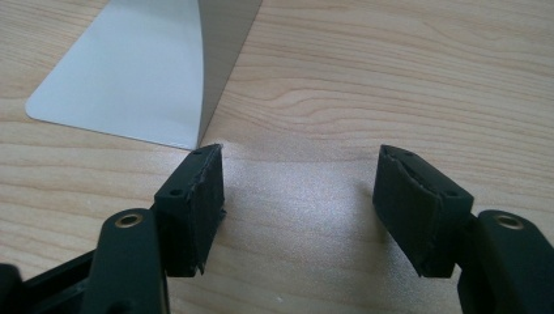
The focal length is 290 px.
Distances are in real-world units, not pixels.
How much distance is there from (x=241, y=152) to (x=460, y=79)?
0.374ft

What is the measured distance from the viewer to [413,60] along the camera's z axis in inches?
5.72

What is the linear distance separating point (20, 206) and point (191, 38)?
10.6cm

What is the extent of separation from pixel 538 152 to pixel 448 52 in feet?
0.209

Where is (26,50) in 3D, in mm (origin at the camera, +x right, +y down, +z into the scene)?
(-130, -55, 147)

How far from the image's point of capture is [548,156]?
0.119 meters

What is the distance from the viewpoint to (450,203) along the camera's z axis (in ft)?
0.207

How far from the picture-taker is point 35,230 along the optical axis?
102mm

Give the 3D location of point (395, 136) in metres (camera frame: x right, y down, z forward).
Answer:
(0.051, -0.009, 0.123)

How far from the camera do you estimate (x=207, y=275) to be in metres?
0.095

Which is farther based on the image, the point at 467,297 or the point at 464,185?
the point at 464,185

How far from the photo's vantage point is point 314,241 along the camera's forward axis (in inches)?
3.96

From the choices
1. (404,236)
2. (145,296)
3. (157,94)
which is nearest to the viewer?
(145,296)

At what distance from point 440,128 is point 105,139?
14.6 cm

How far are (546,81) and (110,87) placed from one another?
8.36 inches

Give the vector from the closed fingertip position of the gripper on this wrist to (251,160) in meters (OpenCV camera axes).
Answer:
(-0.019, -0.005, 0.004)

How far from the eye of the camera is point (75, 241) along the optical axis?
100 millimetres

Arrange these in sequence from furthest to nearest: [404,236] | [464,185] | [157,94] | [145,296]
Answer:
[157,94] > [464,185] > [404,236] > [145,296]

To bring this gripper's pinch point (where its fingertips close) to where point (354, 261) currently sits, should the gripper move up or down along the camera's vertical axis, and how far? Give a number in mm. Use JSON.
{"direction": "down", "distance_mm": 29}

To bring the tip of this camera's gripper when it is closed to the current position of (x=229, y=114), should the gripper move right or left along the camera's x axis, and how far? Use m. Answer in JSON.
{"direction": "left", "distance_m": 0.030}

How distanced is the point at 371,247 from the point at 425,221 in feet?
0.118

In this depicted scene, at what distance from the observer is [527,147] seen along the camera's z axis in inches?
4.76

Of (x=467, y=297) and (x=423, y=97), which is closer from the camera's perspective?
(x=467, y=297)

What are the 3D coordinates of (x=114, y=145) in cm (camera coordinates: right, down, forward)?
(-6.8, -0.5, 11.9)

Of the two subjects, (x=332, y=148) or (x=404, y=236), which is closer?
(x=404, y=236)

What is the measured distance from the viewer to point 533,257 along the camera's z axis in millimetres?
53

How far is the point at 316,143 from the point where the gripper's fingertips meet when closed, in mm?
17
